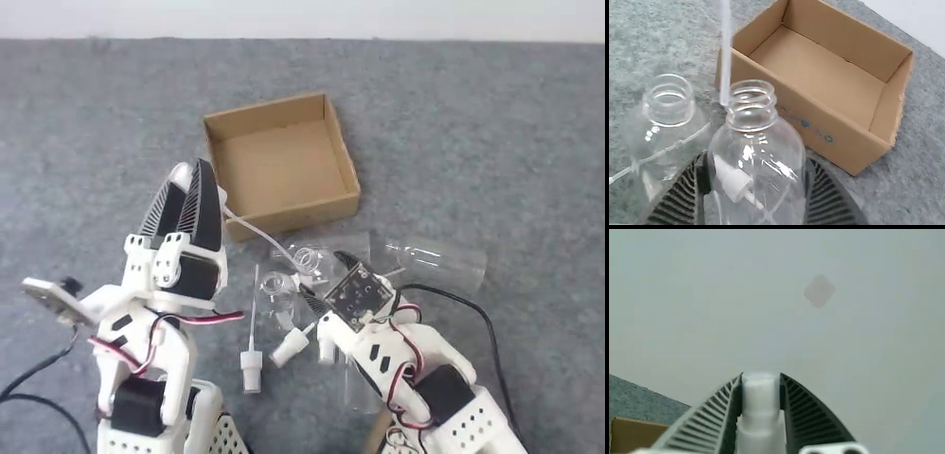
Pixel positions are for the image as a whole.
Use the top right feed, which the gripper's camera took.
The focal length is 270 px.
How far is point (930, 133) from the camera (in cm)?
29.4
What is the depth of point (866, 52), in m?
0.31
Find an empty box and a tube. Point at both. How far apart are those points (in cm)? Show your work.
Empty box: pixel (812, 123), depth ~ 21.6 cm
Tube: pixel (723, 27), depth ~ 31.2 cm
Difference in the image plane ~ 13.6 cm
Depth difference = 31.2 - 21.6 = 9.6 cm
Total distance = sqrt(difference in the image plane**2 + depth difference**2) = sqrt(13.6**2 + 9.6**2) = 16.6 cm
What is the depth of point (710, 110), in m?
0.24
